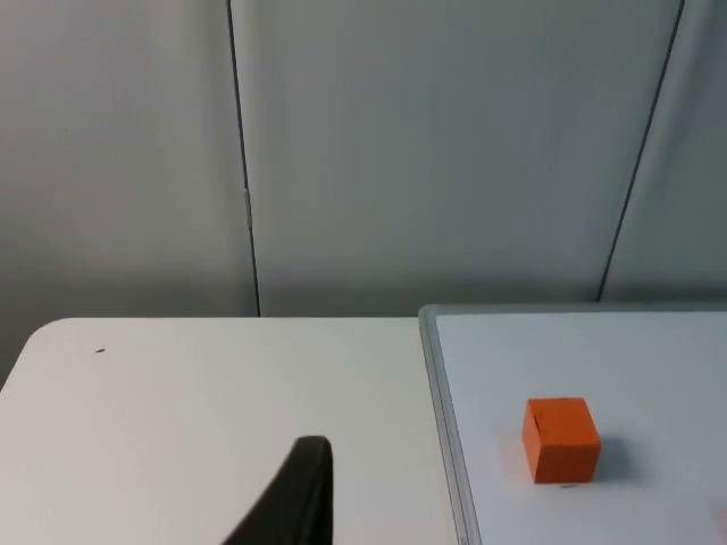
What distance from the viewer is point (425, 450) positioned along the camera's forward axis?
63.9 cm

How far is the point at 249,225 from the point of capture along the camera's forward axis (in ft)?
2.546

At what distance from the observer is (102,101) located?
682mm

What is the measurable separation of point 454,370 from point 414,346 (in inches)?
2.32

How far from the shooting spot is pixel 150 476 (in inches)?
24.13

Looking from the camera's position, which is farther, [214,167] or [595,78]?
[214,167]

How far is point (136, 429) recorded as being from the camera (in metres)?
0.655

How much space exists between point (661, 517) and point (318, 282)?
435mm

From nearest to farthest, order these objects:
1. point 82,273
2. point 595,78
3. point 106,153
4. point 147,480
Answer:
point 147,480 → point 595,78 → point 106,153 → point 82,273

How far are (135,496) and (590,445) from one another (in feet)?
1.253

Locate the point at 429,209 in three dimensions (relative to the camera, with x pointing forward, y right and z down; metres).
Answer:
(0.759, 0.069, -0.083)

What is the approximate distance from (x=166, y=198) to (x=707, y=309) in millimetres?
614

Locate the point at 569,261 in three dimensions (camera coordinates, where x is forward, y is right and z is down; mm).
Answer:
(797, 231, -27)

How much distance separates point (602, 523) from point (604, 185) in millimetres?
345

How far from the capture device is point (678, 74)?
657 millimetres

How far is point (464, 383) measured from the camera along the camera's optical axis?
2.286 feet

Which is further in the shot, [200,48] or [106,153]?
[106,153]

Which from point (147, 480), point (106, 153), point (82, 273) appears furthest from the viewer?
point (82, 273)

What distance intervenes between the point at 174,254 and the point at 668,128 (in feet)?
1.777

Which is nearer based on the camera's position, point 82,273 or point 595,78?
point 595,78

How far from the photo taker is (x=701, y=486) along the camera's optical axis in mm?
602

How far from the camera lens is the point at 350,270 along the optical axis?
814 millimetres

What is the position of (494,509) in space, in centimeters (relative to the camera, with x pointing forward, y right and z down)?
(58.3, 10.6, 18.6)
